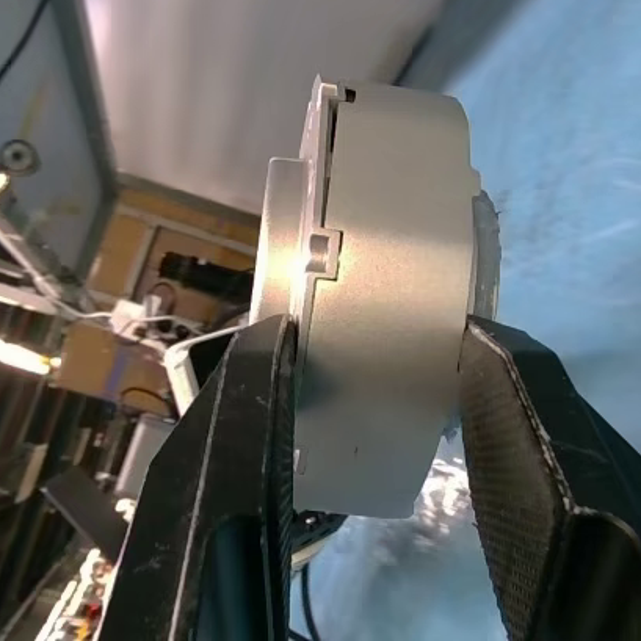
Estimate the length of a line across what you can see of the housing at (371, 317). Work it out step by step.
True size ≈ 7.7 cm
Edge pixels: (346, 514), (401, 88)
Size in pixels = √((401 - 346)² + (514 - 88)²) = 430 px
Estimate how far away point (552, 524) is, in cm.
6.3
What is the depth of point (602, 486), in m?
0.063
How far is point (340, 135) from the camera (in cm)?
10.3
